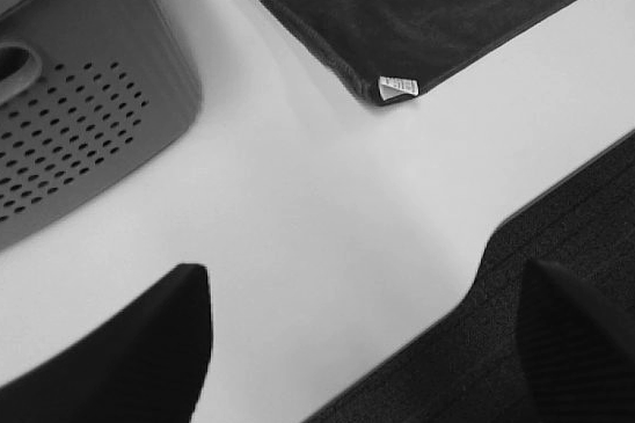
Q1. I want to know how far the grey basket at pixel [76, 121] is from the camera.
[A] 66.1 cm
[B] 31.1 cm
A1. [B] 31.1 cm

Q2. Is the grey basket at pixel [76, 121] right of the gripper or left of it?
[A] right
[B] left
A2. [B] left

